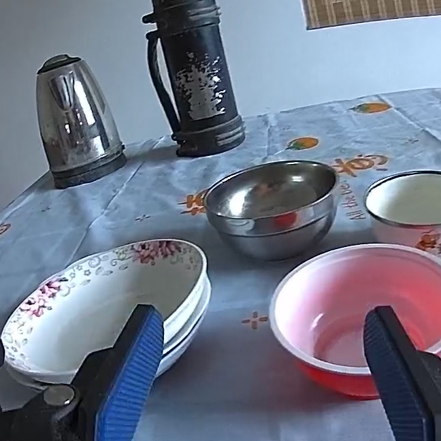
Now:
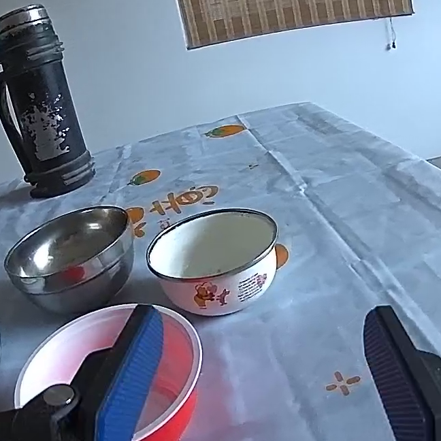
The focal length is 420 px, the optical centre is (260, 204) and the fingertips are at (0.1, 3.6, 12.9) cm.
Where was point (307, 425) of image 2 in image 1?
out of view
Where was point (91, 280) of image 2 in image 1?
[304, 227]
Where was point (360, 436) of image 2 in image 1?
out of view
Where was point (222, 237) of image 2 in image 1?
[432, 194]
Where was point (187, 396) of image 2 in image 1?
out of view
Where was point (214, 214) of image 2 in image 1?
[416, 174]
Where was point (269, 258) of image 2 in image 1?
out of view
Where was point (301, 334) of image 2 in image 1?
out of view
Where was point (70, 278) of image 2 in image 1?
[281, 223]
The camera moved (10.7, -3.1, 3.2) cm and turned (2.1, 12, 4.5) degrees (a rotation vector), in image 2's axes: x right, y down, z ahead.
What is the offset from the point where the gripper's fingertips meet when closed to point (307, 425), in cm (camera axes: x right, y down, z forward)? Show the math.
In image 1: out of view, so can't triangulate
Estimated depth ≈ 21.5 cm
Right of the camera ≈ 2.7 cm
Down from the camera ≈ 12.6 cm
From the fingertips = (right, down, depth) - fingertips = (2.7, 12.6, 21.5) - (0.1, 3.6, 12.9) = (2.6, 9.0, 8.6) cm
Between the fingers? no
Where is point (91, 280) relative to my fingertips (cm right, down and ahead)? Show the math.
In image 1: (304, 227)
Lens distortion: too large to triangulate
Estimated depth ≈ 31.9 cm
Right of the camera ≈ -13.8 cm
Down from the camera ≈ 6.2 cm
From the fingertips = (right, down, depth) - fingertips = (-13.8, 6.2, 31.9) - (0.1, 3.6, 12.9) = (-13.9, 2.6, 19.0) cm
Between the fingers? no
